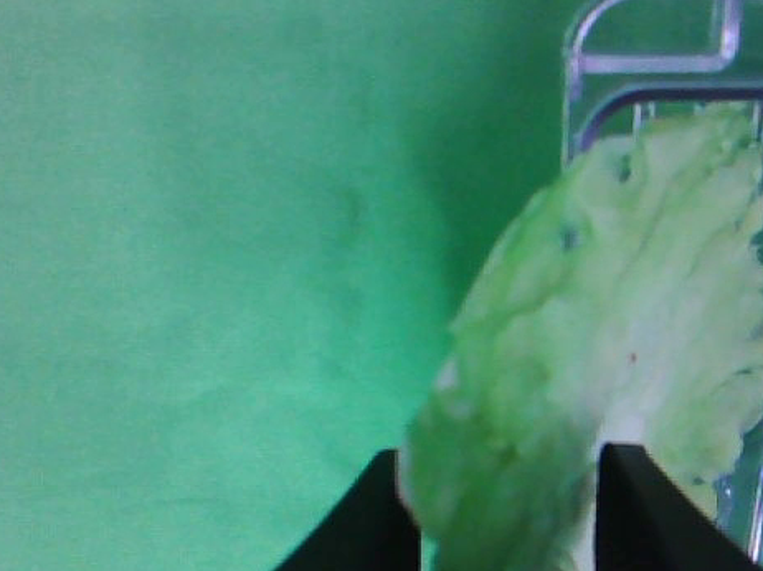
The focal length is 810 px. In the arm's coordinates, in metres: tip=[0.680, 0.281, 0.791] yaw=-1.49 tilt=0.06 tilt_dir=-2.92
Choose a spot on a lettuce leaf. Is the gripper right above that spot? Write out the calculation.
Lettuce leaf: pixel (623, 344)
Where the gripper would land: (503, 504)
Error right in the image ≈ 0.017 m
Error up in the image ≈ 0.022 m
Image right, in the arm's axes = (cos(yaw), sin(yaw)) = (cos(-1.49), sin(-1.49)) = (0.081, -0.997)
Image up, in the arm's axes = (-sin(yaw), cos(yaw)) = (0.997, 0.081)
Move = error right · image right + error up · image up = 0.017 · (0.081, -0.997) + 0.022 · (0.997, 0.081) = (0.023, -0.015) m
New position = tip + move = (0.680, 0.281) + (0.023, -0.015) = (0.703, 0.266) m
Distance to move = √(0.023² + (-0.015)²) = 0.027 m
Lined up (within 0.02 m)? 0.027 ≥ 0.02, so no
